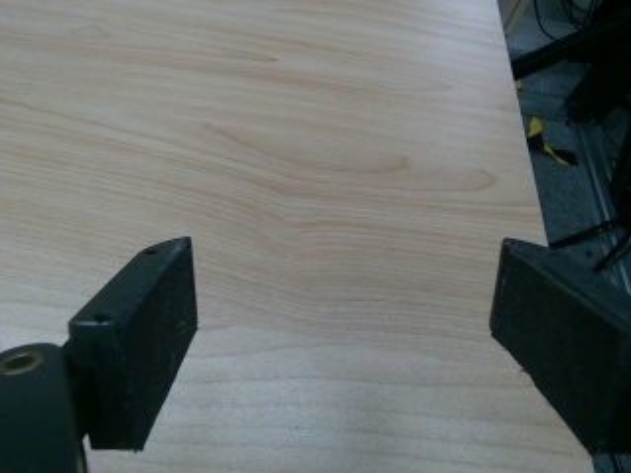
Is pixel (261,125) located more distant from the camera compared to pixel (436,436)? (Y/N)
Y.
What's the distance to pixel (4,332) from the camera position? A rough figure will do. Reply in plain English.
Looks like 140 mm.
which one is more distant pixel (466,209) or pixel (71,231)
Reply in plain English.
Pixel (466,209), it's more distant.
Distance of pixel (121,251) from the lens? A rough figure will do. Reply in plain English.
Estimated at 162 mm.
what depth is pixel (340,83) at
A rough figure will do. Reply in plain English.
It's roughly 231 mm from the lens.
